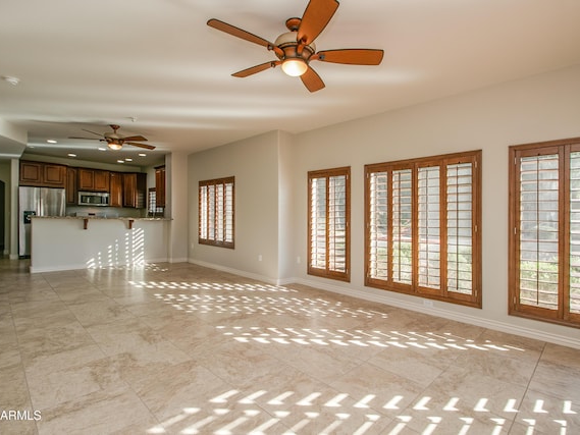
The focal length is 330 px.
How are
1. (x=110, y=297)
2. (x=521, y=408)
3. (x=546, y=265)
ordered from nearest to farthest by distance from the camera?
(x=521, y=408) → (x=546, y=265) → (x=110, y=297)

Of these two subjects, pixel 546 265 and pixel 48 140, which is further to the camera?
pixel 48 140

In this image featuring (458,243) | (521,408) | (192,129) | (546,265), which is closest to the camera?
(521,408)

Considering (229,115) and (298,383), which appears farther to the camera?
(229,115)

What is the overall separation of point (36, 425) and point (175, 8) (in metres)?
2.84

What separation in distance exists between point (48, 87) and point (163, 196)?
478 cm

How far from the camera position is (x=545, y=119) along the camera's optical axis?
3.27 meters

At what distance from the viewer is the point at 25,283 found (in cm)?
559

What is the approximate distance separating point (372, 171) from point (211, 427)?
376cm

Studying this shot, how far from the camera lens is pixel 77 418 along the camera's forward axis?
2.00 meters

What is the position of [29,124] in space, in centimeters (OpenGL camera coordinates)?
(-439, 156, -556)

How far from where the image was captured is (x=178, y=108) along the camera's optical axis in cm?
460

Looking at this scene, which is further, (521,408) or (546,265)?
(546,265)

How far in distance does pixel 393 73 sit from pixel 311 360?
9.58ft

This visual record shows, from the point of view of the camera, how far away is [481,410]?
211 centimetres

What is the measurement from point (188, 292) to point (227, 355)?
2466 millimetres

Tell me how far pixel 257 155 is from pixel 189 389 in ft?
14.6

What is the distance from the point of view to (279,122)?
5.21 meters

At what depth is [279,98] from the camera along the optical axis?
4.10m

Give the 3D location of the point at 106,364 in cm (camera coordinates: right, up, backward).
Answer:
(-151, -121, -271)

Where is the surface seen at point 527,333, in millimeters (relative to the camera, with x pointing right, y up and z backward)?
(2457, -1202, -3344)

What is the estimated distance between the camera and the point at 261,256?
19.8ft

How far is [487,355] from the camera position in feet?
9.62
